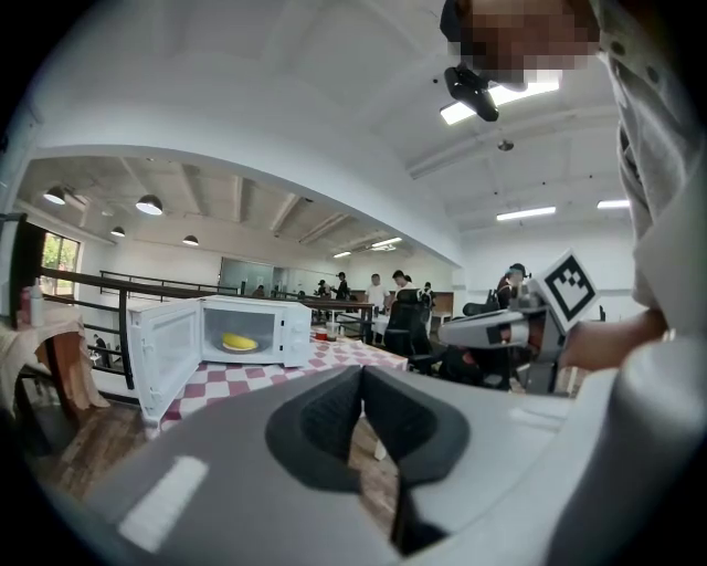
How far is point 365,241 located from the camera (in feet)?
17.596

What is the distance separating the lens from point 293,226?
5.226m

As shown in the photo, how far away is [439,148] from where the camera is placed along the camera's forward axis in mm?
2279

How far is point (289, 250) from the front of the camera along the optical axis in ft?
18.477

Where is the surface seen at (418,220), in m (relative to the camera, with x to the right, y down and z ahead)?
(1.152, -1.168, 2.885)

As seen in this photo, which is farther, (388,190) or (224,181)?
(224,181)

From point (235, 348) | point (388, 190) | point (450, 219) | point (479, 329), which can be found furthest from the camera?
point (450, 219)

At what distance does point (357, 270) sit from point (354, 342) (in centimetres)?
467.4

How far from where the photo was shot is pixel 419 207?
2954mm

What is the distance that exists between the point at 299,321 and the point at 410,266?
200.19 inches

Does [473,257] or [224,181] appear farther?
[473,257]

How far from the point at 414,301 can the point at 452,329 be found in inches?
63.86

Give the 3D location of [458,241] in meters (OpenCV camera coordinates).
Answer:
(2.912, -1.184, 4.214)

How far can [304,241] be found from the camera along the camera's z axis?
18.333 ft

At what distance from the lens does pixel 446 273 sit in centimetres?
457.2

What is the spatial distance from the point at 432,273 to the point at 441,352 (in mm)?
3571

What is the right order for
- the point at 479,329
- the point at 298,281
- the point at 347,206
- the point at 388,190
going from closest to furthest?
1. the point at 479,329
2. the point at 347,206
3. the point at 388,190
4. the point at 298,281

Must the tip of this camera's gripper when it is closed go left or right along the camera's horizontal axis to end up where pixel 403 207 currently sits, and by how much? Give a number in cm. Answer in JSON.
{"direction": "right", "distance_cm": 80.5}

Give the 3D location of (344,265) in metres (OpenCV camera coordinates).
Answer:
(-0.426, -0.617, 5.857)

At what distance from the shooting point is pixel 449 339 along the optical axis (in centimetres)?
18.3

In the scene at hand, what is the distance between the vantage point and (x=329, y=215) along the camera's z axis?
179.40 inches

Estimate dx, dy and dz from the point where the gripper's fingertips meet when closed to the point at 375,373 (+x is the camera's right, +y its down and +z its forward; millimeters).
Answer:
(4, 2, -15)

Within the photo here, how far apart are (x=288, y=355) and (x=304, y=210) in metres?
4.568

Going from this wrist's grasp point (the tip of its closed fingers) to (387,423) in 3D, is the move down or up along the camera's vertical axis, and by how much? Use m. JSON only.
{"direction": "down", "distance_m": 0.026}

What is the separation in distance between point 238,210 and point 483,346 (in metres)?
5.718

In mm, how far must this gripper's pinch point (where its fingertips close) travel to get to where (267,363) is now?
666

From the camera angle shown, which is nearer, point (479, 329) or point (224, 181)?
point (479, 329)
